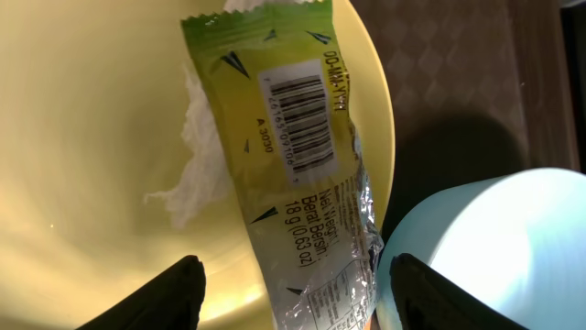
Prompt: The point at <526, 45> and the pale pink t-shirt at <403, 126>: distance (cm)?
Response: Pale pink t-shirt not visible

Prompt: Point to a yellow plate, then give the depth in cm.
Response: <82, 157>, 11.3 centimeters

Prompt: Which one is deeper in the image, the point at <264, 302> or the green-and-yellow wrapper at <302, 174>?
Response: The point at <264, 302>

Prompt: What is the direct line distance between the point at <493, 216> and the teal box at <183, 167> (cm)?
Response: Can't see any teal box

